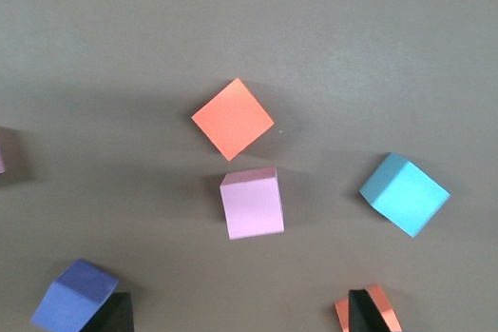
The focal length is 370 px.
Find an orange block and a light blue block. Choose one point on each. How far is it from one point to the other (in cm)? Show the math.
Orange block: pixel (232, 119), depth ≈ 37.0 cm
Light blue block: pixel (399, 190), depth ≈ 38.1 cm
Offset across the image ≈ 18.7 cm
Depth offset = 38.1 − 37.0 = 1.1 cm
Total distance = √(offset across the image² + depth offset²) = √(18.7² + 1.1²) = 18.7 cm
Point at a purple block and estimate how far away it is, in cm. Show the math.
Position in the image: (249, 192)
Edge pixels: (225, 207), (279, 199)
Apparent size = √((279 − 225)² + (207 − 199)²) = 55 px
Real size ≈ 5.7 cm
Depth = focal length × real size / apparent size = 370 × 5.7 / 55 = 38.3 cm
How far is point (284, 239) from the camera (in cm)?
45.5
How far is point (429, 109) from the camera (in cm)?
42.3
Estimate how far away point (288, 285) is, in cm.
46.7
